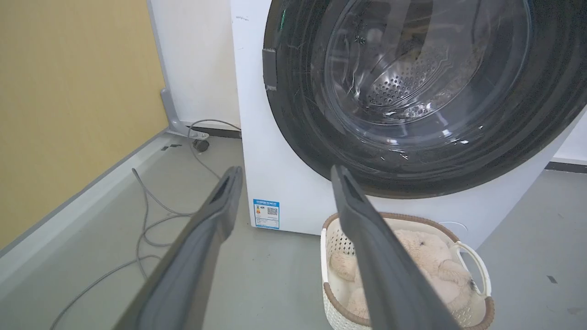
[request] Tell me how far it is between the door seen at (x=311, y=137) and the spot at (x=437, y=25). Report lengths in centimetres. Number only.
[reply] 28.2
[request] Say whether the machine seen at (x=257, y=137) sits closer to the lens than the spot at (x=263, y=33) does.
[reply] no
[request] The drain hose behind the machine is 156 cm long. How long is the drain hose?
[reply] 156 cm
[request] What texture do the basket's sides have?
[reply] Perforated with small holes
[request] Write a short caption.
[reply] A gripper reaches toward a white front-loading washing machine with a basket on the floor in front of it.
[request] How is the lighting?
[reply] Bright and fairly even
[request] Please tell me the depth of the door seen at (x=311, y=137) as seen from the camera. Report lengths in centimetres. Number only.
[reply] 41.8
